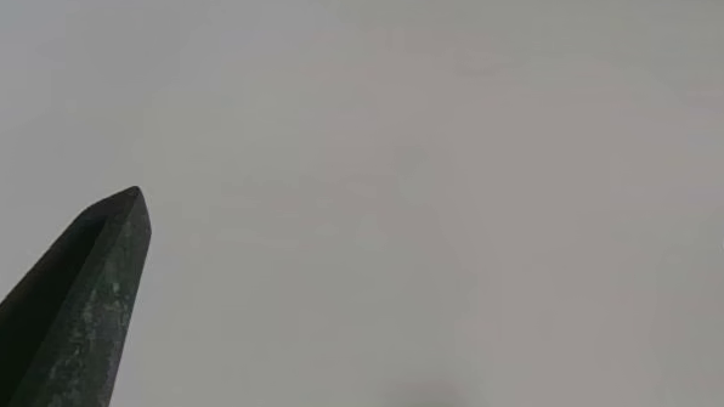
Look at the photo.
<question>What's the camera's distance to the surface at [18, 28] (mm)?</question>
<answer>Its depth is about 342 mm.</answer>
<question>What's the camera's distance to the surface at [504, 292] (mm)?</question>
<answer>Its depth is about 227 mm.</answer>
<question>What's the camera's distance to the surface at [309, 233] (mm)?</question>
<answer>Its depth is about 246 mm.</answer>
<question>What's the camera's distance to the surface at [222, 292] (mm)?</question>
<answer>Its depth is about 228 mm.</answer>
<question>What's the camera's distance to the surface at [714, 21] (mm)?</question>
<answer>Its depth is about 343 mm.</answer>
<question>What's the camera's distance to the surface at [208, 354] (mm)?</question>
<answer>Its depth is about 212 mm.</answer>
